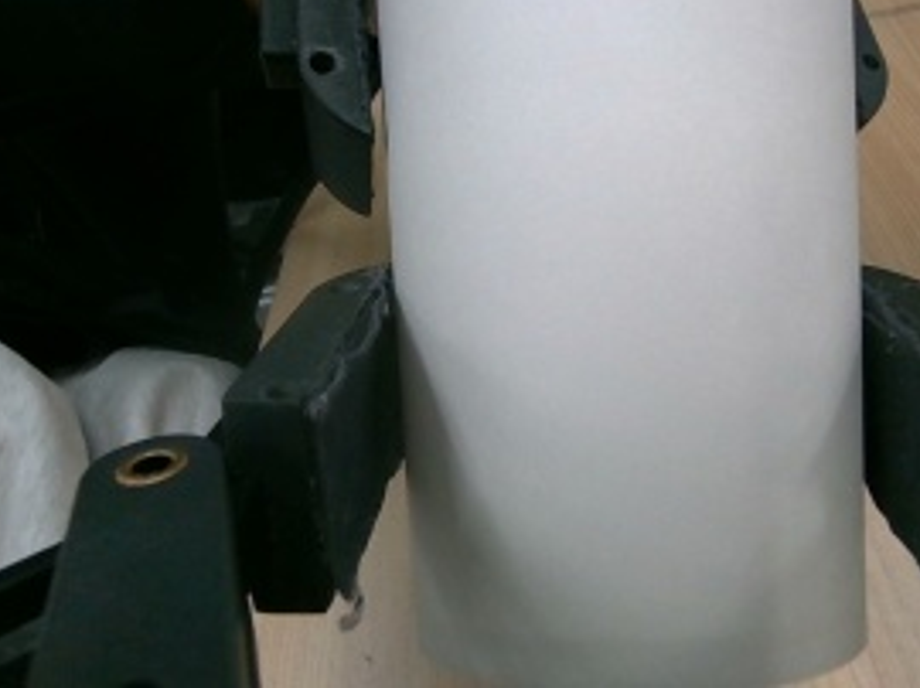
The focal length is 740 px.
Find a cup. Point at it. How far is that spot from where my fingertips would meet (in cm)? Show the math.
Where the fingertips would meet: pixel (615, 321), depth ≈ 11.2 cm
Cup: pixel (632, 263), depth ≈ 7.4 cm
Ahead = object depth - fingertip depth = 7.4 - 11.2 = -3.8 cm
Right of the fingertips ≈ -0.1 cm
Down from the fingertips ≈ -0.8 cm
Total distance = √(ahead² + right² + down²) = √((-3.8)² + (-0.1)² + (-0.8)²) = 3.9 cm
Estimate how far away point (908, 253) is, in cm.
28.7
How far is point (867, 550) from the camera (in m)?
0.210
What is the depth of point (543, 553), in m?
0.078
